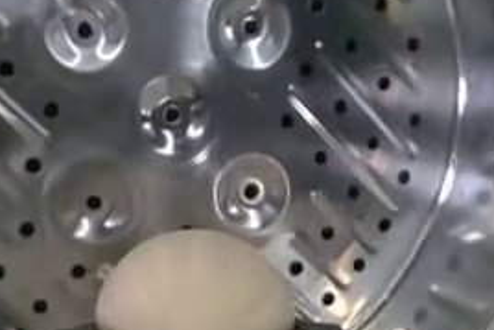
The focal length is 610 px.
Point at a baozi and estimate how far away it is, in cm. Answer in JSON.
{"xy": [196, 308], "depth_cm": 21.6}
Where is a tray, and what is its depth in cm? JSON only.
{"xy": [142, 96], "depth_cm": 25.7}
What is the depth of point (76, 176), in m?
0.26
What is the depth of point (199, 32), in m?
0.26
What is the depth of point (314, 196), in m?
0.28
